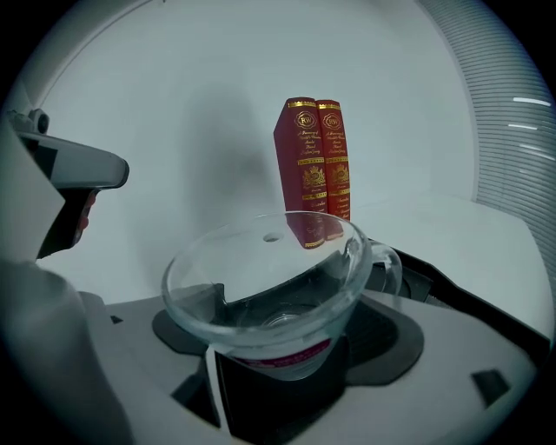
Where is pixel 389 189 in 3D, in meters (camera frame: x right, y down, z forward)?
(0.462, -0.137, 0.441)

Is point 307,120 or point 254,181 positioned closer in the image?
point 307,120

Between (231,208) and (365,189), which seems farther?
(365,189)

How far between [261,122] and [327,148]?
22.2 centimetres

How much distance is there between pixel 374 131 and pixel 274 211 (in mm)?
469

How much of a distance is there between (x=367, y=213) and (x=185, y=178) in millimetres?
628

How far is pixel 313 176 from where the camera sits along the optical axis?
0.207 m

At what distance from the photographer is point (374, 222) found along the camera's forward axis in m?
0.476

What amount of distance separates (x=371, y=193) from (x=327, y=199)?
1.124 feet

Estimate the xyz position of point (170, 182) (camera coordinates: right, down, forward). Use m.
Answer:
(-0.303, -0.110, 0.302)

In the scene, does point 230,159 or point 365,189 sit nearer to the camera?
point 230,159

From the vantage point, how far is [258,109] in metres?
0.292

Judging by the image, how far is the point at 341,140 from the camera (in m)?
0.194

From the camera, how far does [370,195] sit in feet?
1.425

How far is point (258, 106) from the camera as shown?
0.947 feet

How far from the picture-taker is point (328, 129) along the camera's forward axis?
0.186 metres

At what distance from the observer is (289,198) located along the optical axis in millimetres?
308
